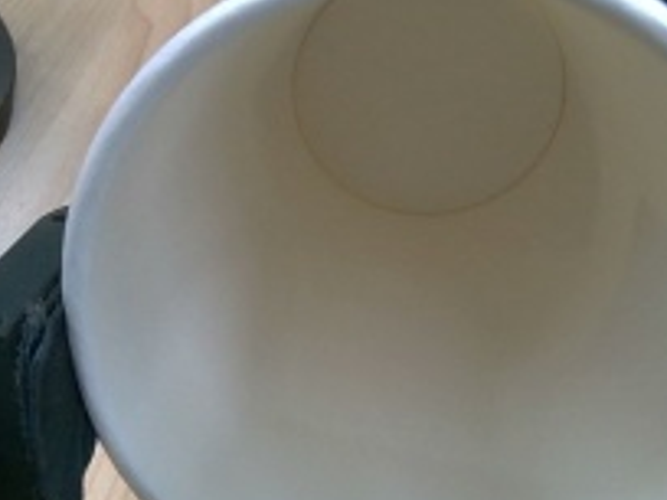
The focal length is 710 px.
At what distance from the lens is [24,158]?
0.794 feet

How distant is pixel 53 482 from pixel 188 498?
0.01m

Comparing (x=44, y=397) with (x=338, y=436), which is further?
(x=338, y=436)

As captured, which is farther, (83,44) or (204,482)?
(83,44)

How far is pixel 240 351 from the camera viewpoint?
0.09 meters

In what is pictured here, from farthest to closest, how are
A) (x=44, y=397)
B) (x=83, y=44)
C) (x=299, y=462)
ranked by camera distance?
(x=83, y=44) > (x=299, y=462) > (x=44, y=397)

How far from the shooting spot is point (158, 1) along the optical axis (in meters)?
0.31

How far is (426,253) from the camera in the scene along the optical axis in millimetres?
120

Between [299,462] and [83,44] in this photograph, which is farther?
[83,44]

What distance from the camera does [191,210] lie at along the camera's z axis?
0.273 feet

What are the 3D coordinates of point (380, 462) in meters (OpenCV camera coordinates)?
(0.006, 0.026, 0.089)

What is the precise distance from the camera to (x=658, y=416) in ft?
0.25

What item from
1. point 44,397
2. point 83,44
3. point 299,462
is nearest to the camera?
point 44,397

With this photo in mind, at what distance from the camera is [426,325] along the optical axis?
0.10 metres

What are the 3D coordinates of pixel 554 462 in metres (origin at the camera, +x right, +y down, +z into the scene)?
(0.025, 0.024, 0.083)

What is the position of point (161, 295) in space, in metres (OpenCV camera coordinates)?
(-0.019, 0.005, 0.080)

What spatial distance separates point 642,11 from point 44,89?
0.25 meters

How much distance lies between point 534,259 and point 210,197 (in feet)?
0.15

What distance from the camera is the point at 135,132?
0.06 metres

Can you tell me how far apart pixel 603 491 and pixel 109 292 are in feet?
0.18

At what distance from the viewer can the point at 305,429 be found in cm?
8.9

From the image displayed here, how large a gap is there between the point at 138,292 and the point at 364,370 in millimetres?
35

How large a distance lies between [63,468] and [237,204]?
1.51 inches
